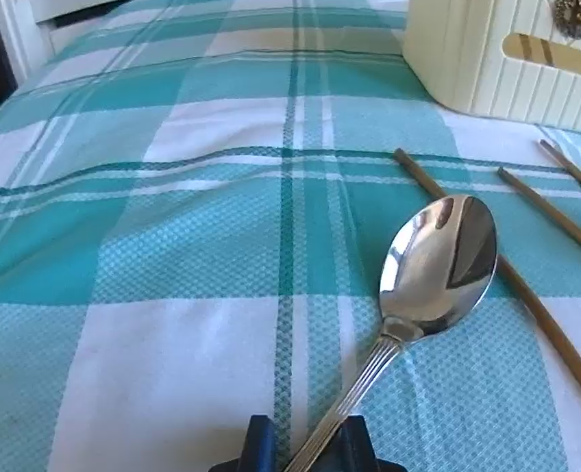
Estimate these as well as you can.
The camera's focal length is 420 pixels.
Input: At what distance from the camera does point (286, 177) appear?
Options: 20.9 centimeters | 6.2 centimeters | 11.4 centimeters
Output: 20.9 centimeters
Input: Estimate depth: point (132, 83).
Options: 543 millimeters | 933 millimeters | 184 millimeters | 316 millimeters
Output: 316 millimeters
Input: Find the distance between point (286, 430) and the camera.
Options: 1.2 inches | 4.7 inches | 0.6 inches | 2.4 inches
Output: 4.7 inches
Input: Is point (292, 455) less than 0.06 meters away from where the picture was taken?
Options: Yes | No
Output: No
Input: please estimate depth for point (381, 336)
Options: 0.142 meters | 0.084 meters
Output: 0.142 meters
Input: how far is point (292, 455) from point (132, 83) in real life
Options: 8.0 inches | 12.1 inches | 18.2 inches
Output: 12.1 inches
